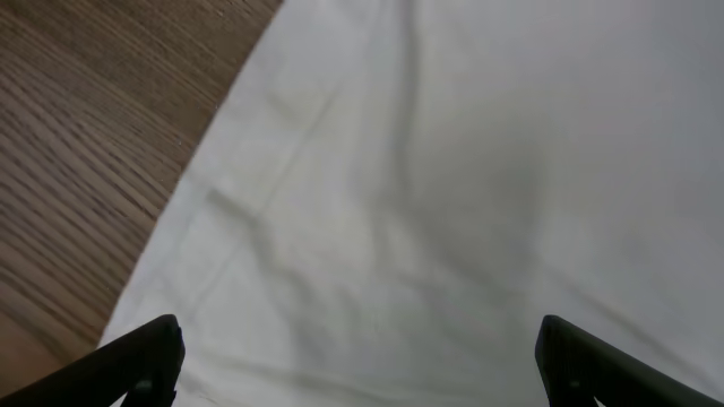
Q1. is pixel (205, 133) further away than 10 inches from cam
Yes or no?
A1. no

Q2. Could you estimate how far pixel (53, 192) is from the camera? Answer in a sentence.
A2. Pixel (53, 192) sits 167 millimetres from the camera.

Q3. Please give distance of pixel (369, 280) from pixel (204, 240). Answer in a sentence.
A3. Going straight from pixel (369, 280) to pixel (204, 240) covers 82 millimetres.

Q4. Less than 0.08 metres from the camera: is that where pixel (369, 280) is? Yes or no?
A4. no

